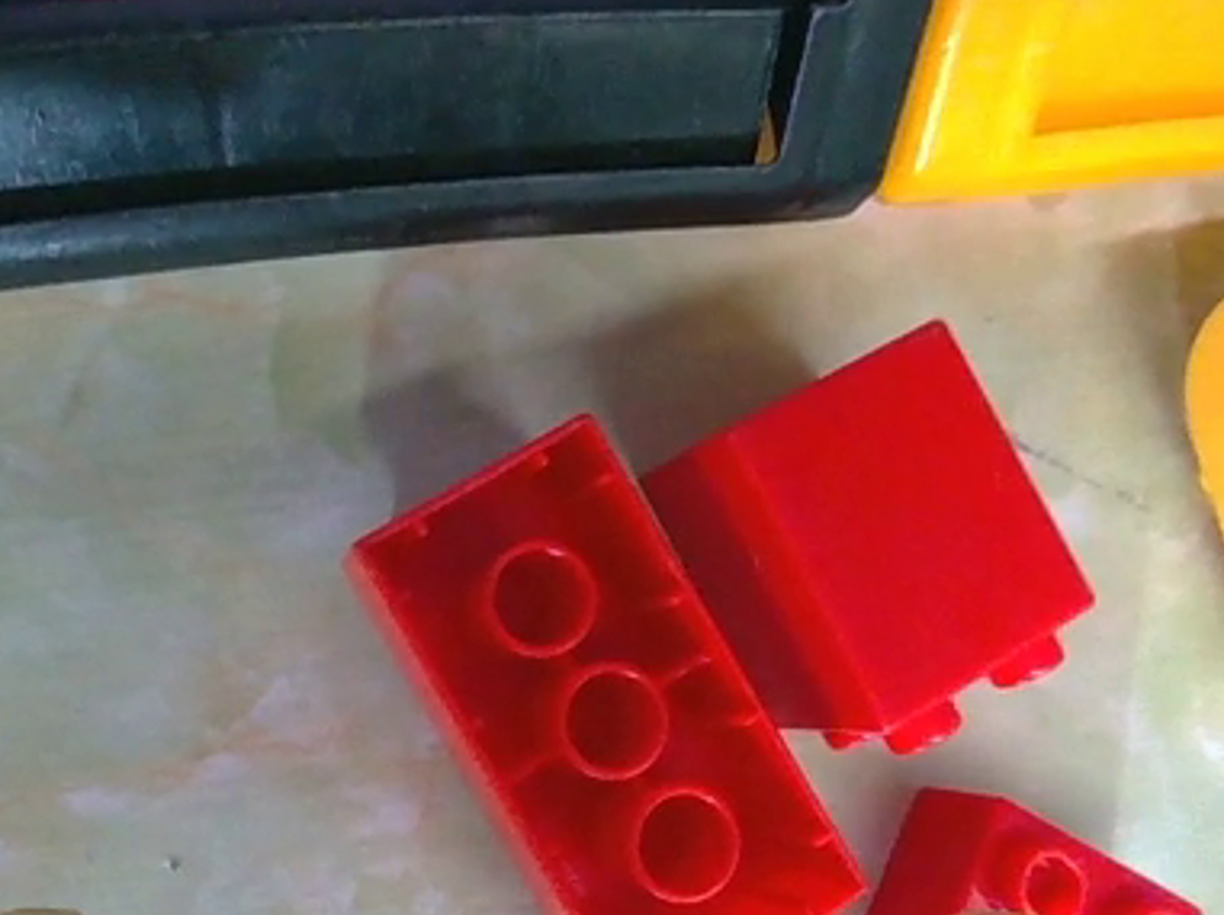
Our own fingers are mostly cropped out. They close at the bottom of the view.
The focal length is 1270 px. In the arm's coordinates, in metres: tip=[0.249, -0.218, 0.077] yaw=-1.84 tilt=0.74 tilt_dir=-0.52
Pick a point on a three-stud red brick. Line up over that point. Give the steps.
Three-stud red brick: at (605, 723)
Going straight down, the gripper lands at: (398, 843)
Error right in the image ≈ 0.021 m
Error up in the image ≈ 0.015 m
Image right, in the arm's axes = (cos(yaw), sin(yaw)) = (cos(-1.84), sin(-1.84)) = (-0.266, -0.964)
Image up, in the arm's axes = (-sin(yaw), cos(yaw)) = (0.964, -0.266)
Move = error right * image right + error up * image up = 0.021 * (-0.266, -0.964) + 0.015 * (0.964, -0.266) = (0.009, -0.024) m
Goal = tip + move = (0.249, -0.218) + (0.009, -0.024) = (0.258, -0.242) m
Distance to move = sqrt(0.009^2 + (-0.024)^2) = 0.026 m
Lined up to begin with (within 0.02 m)? 0.026 >= 0.02, so no
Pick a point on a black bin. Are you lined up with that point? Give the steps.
Black bin: at (338, 104)
Going straight down, the gripper lands at: (398, 843)
Error right in the image ≈ -0.015 m
Error up in the image ≈ 0.076 m
Image right, in the arm's axes = (cos(yaw), sin(yaw)) = (cos(-1.84), sin(-1.84)) = (-0.266, -0.964)
Image up, in the arm's axes = (-sin(yaw), cos(yaw)) = (0.964, -0.266)
Move = error right * image right + error up * image up = -0.015 * (-0.266, -0.964) + 0.076 * (0.964, -0.266) = (0.077, -0.006) m
Goal = tip + move = (0.249, -0.218) + (0.077, -0.006) = (0.326, -0.224) m
Distance to move = sqrt(0.077^2 + (-0.006)^2) = 0.077 m
Lined up (within 0.02 m)? 0.077 >= 0.02, so no
